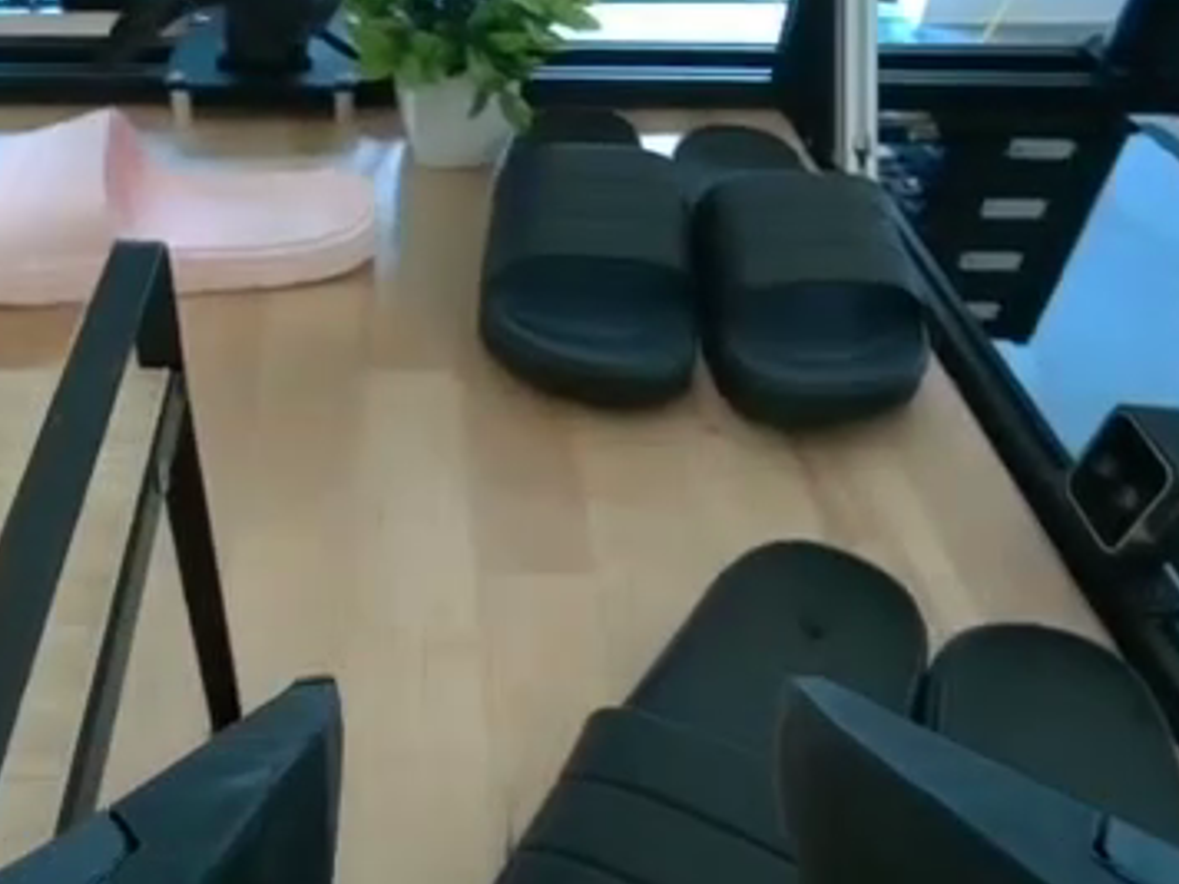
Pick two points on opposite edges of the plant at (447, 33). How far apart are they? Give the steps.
Physical size ≈ 10.8 cm
Edge pixels: (356, 33), (561, 33)
Size in the image = 561 - 356 = 205 px
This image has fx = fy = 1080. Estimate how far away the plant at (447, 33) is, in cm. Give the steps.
Distance = focal length × physical size / size in the image = 1080 × 10.8 / 205 = 56.9 cm
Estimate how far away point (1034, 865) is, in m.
0.065
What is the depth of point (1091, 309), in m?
1.974
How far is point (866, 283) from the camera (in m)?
0.464
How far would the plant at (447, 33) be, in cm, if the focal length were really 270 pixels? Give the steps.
Distance = focal length × physical size / size in the image = 270 × 10.8 / 205 = 14.2 cm
